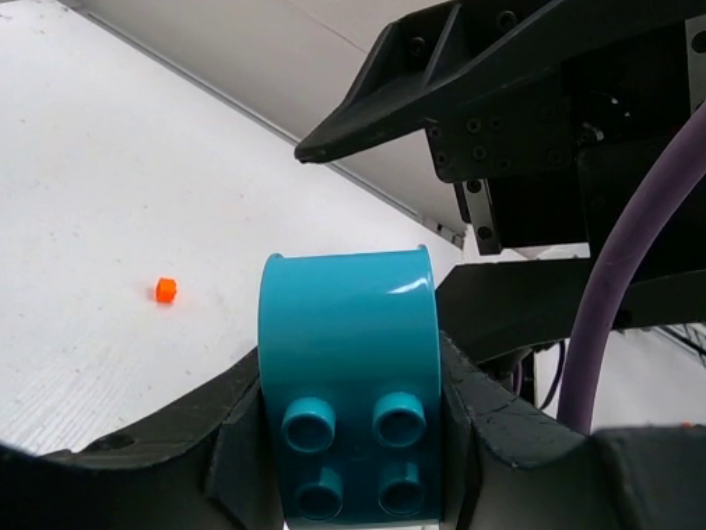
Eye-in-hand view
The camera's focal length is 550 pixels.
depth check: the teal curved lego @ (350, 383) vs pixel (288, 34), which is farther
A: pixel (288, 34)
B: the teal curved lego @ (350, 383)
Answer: A
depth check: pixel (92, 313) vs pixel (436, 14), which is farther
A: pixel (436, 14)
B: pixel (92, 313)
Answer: B
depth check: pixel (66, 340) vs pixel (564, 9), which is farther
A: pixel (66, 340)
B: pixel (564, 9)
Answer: A
